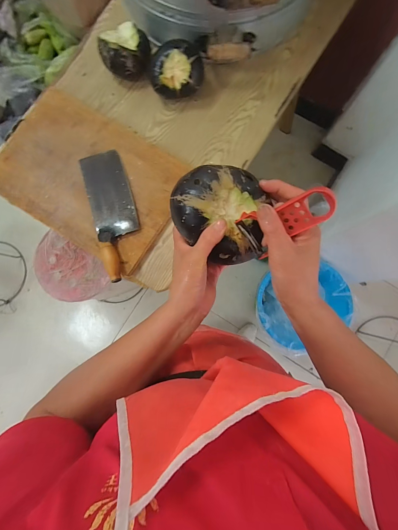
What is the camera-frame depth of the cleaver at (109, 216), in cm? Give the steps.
Opposite edges: (91, 155), (120, 280)
Real size across the line of sight ≈ 31.0 cm
Apparent size = sqrt((120 - 91)^2 + (280 - 155)^2) = 128 px
Focal length ≈ 260 px
Distance from the camera = focal length * real size / apparent size = 260 * 31.0 / 128 = 63.0 cm
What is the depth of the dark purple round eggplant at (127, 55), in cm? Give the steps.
Opposite edges: (127, 21), (127, 81)
Real size across the line of sight ≈ 15.5 cm
Apparent size = 81 - 21 = 60 px
Distance from the camera = focal length * real size / apparent size = 260 * 15.5 / 60 = 67.2 cm
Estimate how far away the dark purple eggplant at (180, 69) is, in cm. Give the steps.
Opposite edges: (176, 39), (176, 99)
Real size across the line of sight ≈ 15.0 cm
Apparent size = 99 - 39 = 60 px
Distance from the camera = focal length * real size / apparent size = 260 * 15.0 / 60 = 65.0 cm
